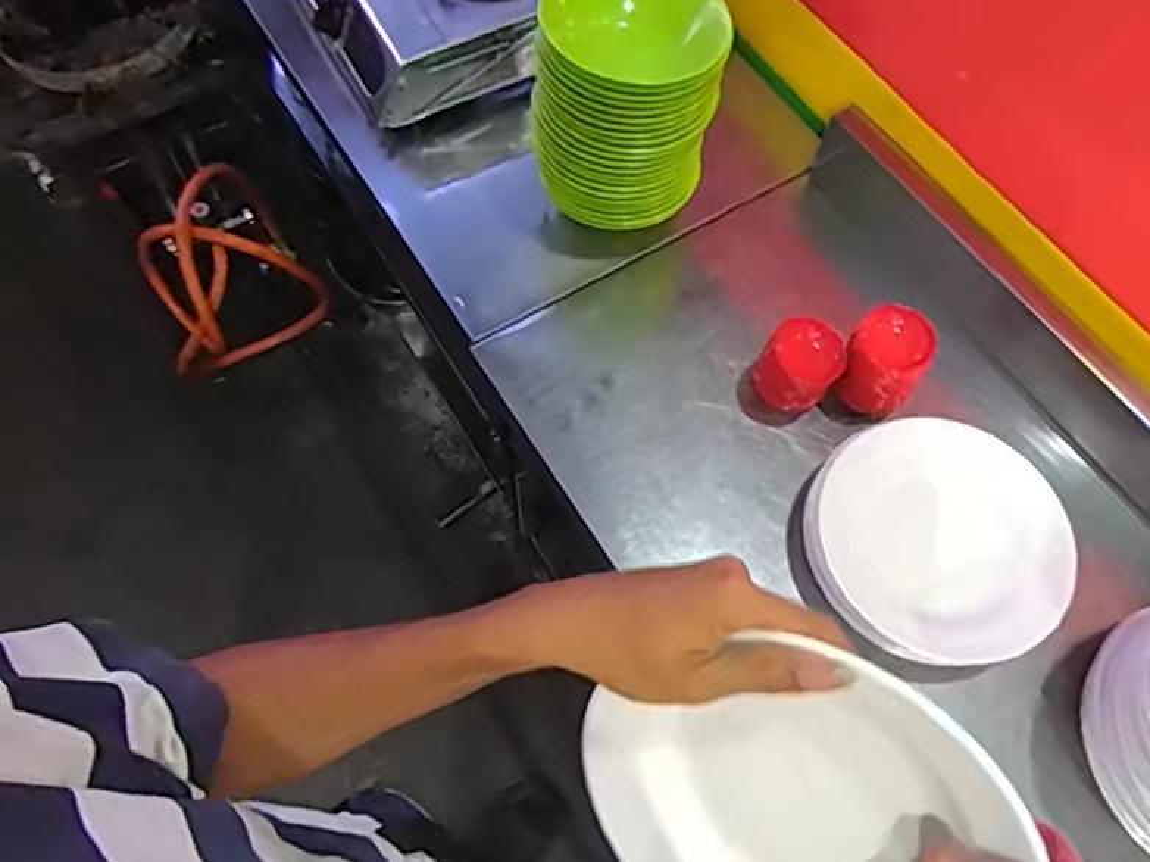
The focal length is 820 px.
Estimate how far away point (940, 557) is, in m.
0.73
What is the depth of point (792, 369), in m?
0.78
